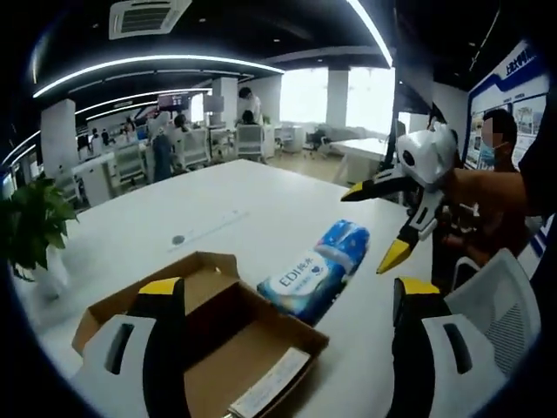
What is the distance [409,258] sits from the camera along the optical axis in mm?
402

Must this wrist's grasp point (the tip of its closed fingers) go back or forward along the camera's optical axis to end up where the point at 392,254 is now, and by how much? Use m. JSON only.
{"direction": "forward", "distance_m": 0.057}

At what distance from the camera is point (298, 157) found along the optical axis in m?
4.459

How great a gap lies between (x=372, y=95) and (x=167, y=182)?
4949mm

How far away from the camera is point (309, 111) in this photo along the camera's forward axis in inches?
197.73

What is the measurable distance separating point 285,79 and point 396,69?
5768 mm

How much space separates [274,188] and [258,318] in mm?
584

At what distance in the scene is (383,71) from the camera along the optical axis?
340.1cm

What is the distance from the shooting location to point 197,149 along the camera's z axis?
2607 mm

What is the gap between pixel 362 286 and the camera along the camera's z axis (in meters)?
0.336

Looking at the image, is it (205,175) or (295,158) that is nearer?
(205,175)

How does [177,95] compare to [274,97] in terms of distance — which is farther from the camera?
[274,97]

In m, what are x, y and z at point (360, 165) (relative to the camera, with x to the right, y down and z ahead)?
(1.166, -0.583, 2.699)

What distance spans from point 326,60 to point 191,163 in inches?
181.73

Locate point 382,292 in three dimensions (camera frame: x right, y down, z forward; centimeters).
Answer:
(20.2, 18.9, 31.7)

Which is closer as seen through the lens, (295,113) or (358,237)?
(358,237)

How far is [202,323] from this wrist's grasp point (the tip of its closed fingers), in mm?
179

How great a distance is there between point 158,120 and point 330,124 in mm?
4234

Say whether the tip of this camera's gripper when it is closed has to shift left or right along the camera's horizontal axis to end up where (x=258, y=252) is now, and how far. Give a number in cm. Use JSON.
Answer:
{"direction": "left", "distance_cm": 6.4}

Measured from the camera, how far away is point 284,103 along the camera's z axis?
5.434 meters

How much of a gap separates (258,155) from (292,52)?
10.213ft

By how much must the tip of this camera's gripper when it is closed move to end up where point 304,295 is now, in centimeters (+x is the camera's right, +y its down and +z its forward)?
(2.9, 9.2, 13.0)

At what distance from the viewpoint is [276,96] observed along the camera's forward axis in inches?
216.07

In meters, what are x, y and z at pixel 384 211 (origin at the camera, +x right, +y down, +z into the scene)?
(0.374, 0.034, 0.636)

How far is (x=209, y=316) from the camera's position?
0.206 meters

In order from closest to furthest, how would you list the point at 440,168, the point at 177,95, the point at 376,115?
the point at 440,168
the point at 177,95
the point at 376,115

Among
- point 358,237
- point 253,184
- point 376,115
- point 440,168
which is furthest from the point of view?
point 376,115
